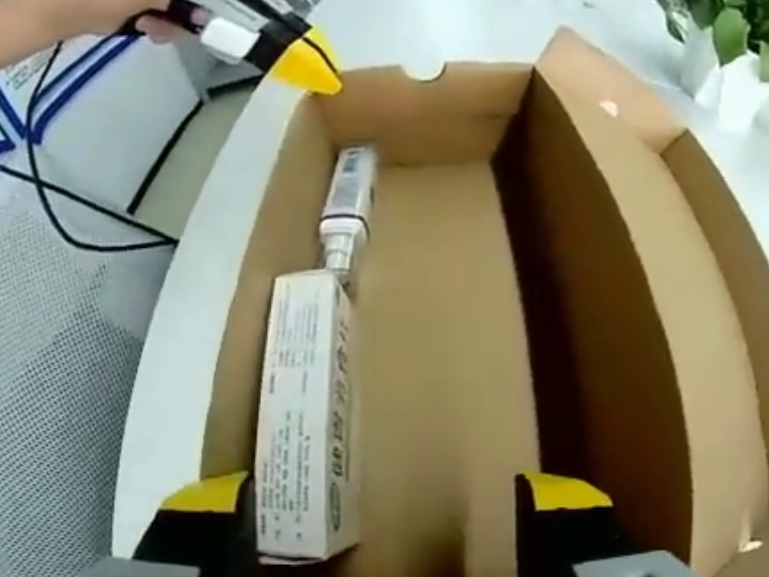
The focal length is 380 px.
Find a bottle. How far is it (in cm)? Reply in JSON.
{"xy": [345, 213], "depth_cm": 22.3}
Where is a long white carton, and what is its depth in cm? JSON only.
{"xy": [305, 474], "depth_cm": 12.1}
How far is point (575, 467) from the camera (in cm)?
16.1
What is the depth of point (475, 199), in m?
0.254
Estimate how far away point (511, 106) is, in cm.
22.3
